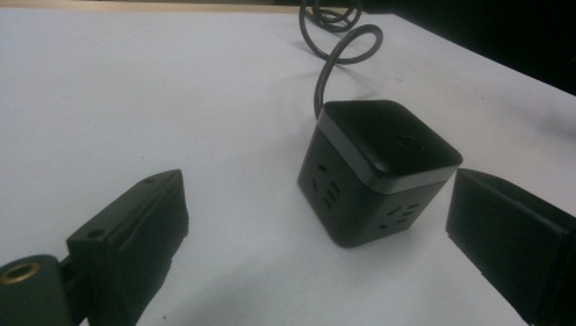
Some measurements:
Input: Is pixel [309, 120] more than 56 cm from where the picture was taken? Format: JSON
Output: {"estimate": false}
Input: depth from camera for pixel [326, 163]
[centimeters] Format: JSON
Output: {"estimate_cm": 15.7}
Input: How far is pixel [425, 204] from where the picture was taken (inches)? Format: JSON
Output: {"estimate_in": 6.5}
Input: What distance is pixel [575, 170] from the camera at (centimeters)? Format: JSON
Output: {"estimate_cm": 30.4}
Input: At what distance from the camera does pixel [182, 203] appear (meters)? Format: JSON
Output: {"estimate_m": 0.085}
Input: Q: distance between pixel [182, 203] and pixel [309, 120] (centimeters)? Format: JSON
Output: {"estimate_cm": 18.3}
